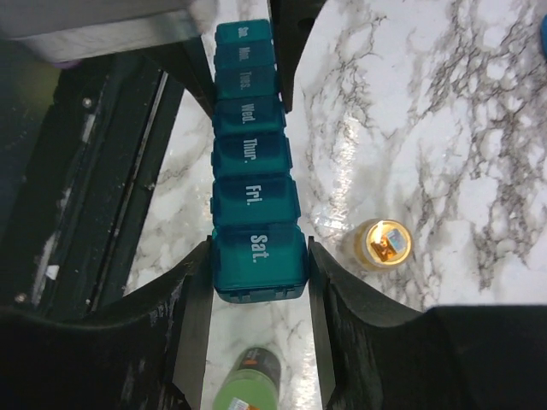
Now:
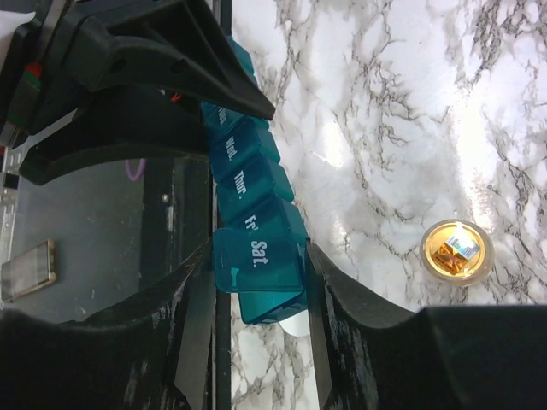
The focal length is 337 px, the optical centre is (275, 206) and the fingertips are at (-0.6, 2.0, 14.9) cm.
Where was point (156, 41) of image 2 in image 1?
out of view
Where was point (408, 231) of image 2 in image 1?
[334, 218]
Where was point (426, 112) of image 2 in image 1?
[379, 126]
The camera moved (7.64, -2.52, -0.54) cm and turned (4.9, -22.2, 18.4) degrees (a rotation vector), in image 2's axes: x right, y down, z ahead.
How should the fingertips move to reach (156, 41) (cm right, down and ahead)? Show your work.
In image 1: out of view, so can't triangulate
Estimated depth ~ 13.4 cm
Right of the camera ~ -4.8 cm
Down from the camera ~ -6.7 cm
Offset = (right, down, depth) - fingertips = (-4.8, -6.7, 13.4) - (-0.6, 2.0, 14.9) = (-4.2, -8.7, -1.5) cm
If I closed now, would that point be between the fingertips? no
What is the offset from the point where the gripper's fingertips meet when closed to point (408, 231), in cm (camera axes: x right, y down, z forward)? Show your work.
In image 1: (334, 218)
Lens distortion: small
Without the rotation = (334, 218) rotated by (-4.9, 22.2, -18.4) degrees = (491, 205)
Shift in x = 491 - 408 = 83 px
Pixels from centre = 491 - 275 = 216 px
Depth = (focal length * move right - pixels from centre * move ahead) / shift = (337 * 7.64 - 216 * (-0.54)) / 83 = (2574.68 - (-116.64)) / 83 = 2691.32 / 83 = 32.4 cm
Right of the camera = (x - centre x) * depth / focal length = (408 - 275) * 32.4 / 337 = 12.8 cm
Down from the camera = (y - centre y) * depth / focal length = (231 - 206) * 32.4 / 337 = 2.4 cm
Offset = (right, down, depth) - fingertips = (12.8, 2.4, 32.4) - (-0.6, 2.0, 14.9) = (13.4, 0.4, 17.5) cm
If I closed now, would that point be between the fingertips? no
